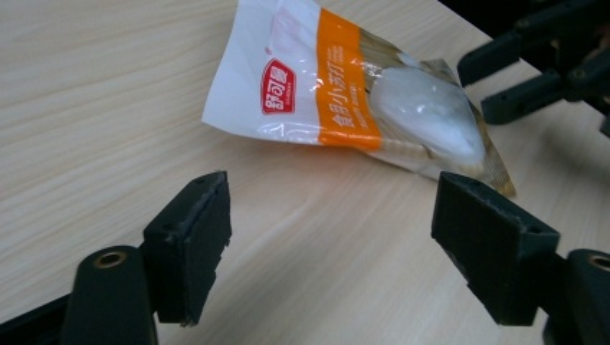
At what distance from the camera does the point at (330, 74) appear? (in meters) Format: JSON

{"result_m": 0.210}

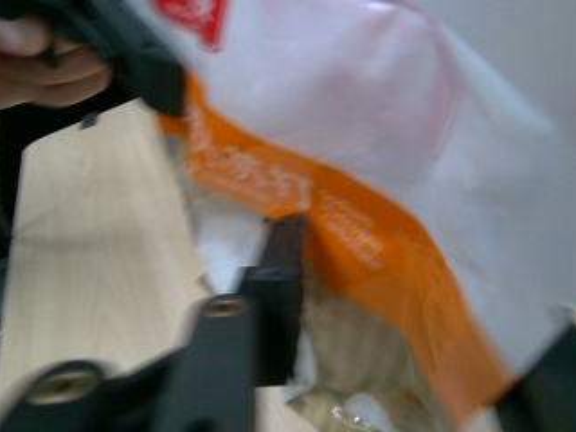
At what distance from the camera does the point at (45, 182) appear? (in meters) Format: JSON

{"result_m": 0.457}

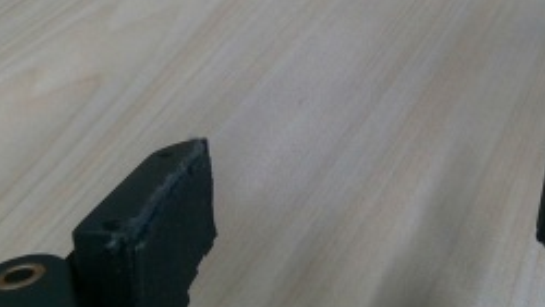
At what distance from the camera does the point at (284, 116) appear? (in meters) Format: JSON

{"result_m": 0.162}

